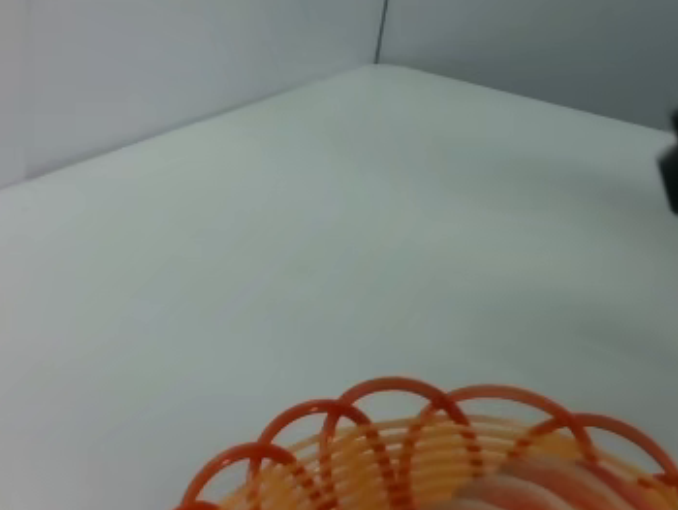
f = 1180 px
[request] how far away is point (66, 400) from the camera in this shot
[reply] 386 mm or so.
[request] What is the distance between the camera and point (520, 303)?
[reply] That's 505 mm.
[request] Distance of point (618, 204) relative to point (520, 303)?
[reply] Somewhere around 161 mm.
[request] Distance of point (24, 330) from the lens?
[reply] Roughly 425 mm from the viewpoint.
[request] Hey, which is nearer the camera, point (582, 80) or point (413, 253)?
[reply] point (413, 253)
